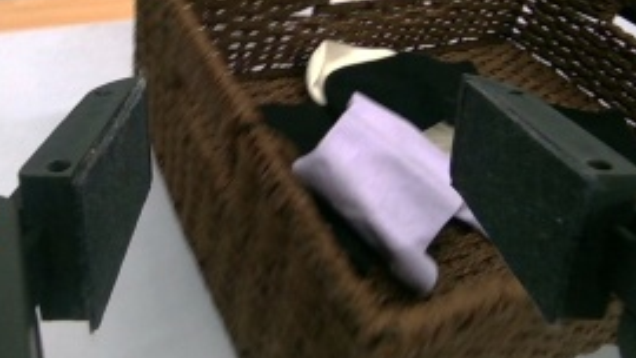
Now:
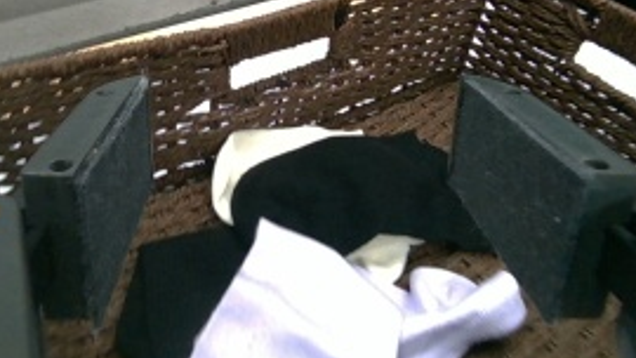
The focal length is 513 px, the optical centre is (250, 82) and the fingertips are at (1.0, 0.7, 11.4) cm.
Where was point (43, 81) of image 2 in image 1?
out of view
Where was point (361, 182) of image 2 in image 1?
[432, 83]
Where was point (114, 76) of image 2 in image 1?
out of view
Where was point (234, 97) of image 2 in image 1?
[331, 10]
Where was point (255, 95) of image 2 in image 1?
[347, 12]
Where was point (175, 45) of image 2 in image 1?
out of view
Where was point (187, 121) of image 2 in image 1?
[293, 20]
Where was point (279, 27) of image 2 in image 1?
out of view
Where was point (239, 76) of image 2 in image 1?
out of view
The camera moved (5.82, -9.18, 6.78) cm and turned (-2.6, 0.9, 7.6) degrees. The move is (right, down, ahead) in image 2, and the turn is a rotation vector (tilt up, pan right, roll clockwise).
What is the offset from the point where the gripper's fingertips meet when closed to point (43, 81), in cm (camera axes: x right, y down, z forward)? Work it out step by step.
Same point in image 1: out of view, so can't triangulate
Estimated depth ~ 25.8 cm
Right of the camera = (x - centre x) * depth / focal length = (43 - 250) * 25.8 / 513 = -10.4 cm
Down from the camera = (y - centre y) * depth / focal length = (81 - 82) * 25.8 / 513 = -0.1 cm
Offset = (right, down, depth) - fingertips = (-10.4, -0.1, 25.8) - (1.0, 0.7, 11.4) = (-11.4, -0.8, 14.4) cm
Between the fingers? no
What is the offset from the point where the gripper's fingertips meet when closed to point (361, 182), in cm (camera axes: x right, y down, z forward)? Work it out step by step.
Same point in image 1: (432, 83)
Lens distortion: small
Corrected for the turn = (432, 83) rotated by (2.6, -0.9, -7.6) degrees = (420, 36)
Shift in y = 36 - 182 = -146 px
Pixels from centre = 36 - 82 = -46 px
Depth = (focal length * move down - pixels from centre * move ahead) / shift = (513 * (-9.18) - (-46) * 6.78) / (-146) = (-4709.34 - (-311.88)) / (-146) = -4397.46 / (-146) = 30.1 cm
Right of the camera = (x - centre x) * depth / focal length = (361 - 250) * 30.1 / 513 = 6.5 cm
Down from the camera = (y - centre y) * depth / focal length = (182 - 82) * 30.1 / 513 = 5.9 cm
Offset = (right, down, depth) - fingertips = (6.5, 5.9, 30.1) - (1.0, 0.7, 11.4) = (5.5, 5.2, 18.7) cm
Between the fingers? no
